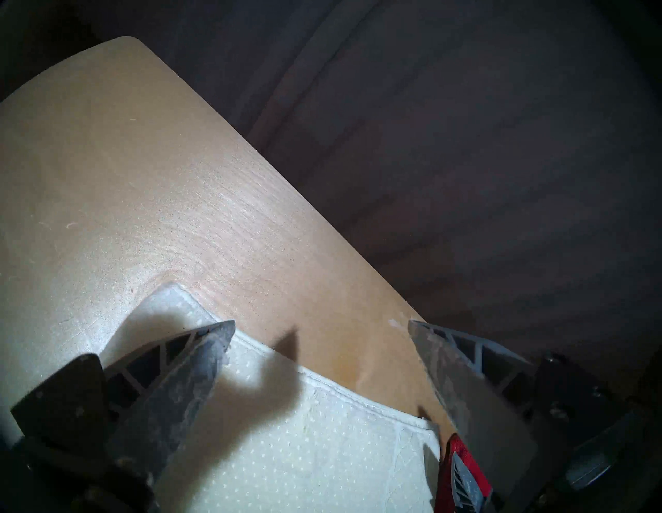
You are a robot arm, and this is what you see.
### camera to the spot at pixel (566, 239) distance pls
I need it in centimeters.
66 cm

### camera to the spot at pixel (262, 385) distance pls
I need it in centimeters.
19 cm

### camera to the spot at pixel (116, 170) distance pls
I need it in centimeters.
18 cm

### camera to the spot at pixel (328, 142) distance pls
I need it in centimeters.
82 cm

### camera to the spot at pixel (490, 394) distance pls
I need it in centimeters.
6 cm

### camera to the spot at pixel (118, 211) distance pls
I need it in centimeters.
18 cm

